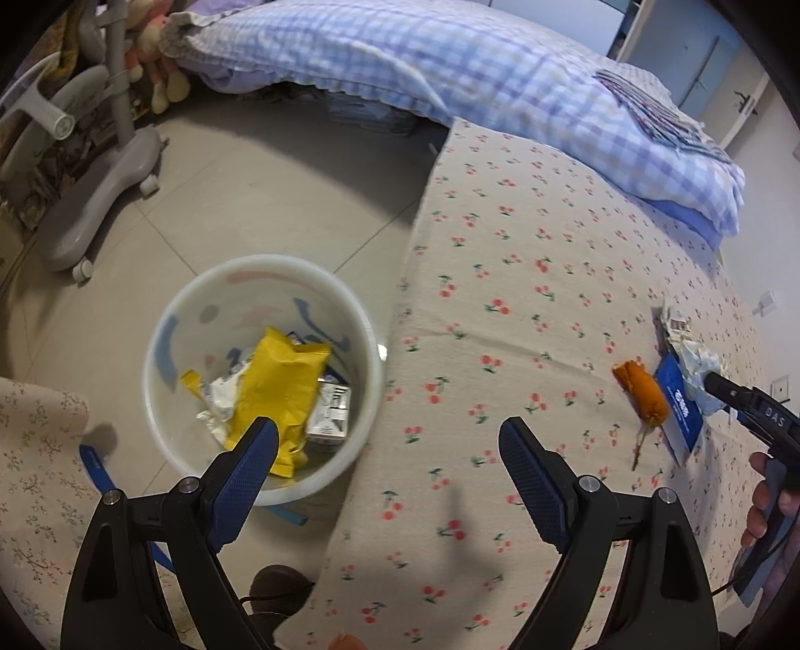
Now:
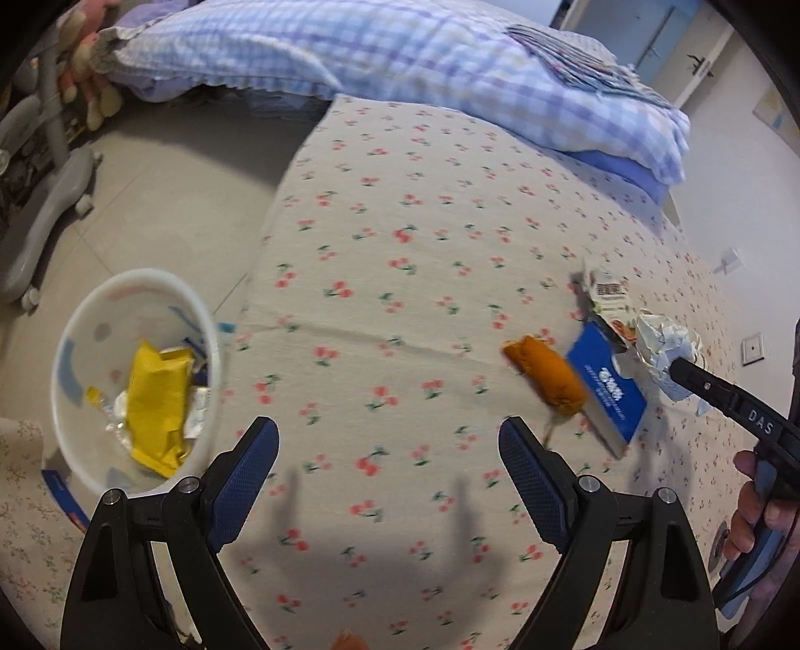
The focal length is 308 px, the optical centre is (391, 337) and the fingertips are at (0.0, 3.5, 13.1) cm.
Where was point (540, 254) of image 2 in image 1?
[634, 293]
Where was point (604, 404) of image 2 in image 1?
[678, 419]
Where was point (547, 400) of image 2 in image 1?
[641, 413]
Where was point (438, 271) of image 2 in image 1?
[569, 300]
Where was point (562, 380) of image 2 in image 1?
[654, 398]
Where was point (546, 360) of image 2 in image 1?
[644, 381]
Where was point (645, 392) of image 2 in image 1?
[701, 412]
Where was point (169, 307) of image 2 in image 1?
[294, 298]
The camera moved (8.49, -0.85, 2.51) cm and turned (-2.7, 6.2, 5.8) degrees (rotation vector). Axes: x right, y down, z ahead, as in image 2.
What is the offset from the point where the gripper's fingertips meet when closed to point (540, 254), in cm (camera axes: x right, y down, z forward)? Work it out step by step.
Match in image 1: (634, 293)
Lens distortion: too large to triangulate
Estimated depth ≈ 23.4 cm
Right of the camera ≈ 12.7 cm
Down from the camera ≈ -7.1 cm
From the fingertips = (right, down, depth) - fingertips = (12.7, -7.1, 23.4) - (0.0, 3.5, 13.1) = (12.7, -10.6, 10.3) cm
Would closing now pinch that exact spot? no
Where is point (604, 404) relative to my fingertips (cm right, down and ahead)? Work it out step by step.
Match in image 1: (678, 419)
Lens distortion: too large to triangulate
Estimated depth ≈ 17.5 cm
Right of the camera ≈ 14.9 cm
Down from the camera ≈ 4.7 cm
From the fingertips = (right, down, depth) - fingertips = (14.9, 4.7, 17.5) - (0.0, 3.5, 13.1) = (14.9, 1.2, 4.4) cm
Would closing now pinch that exact spot? no
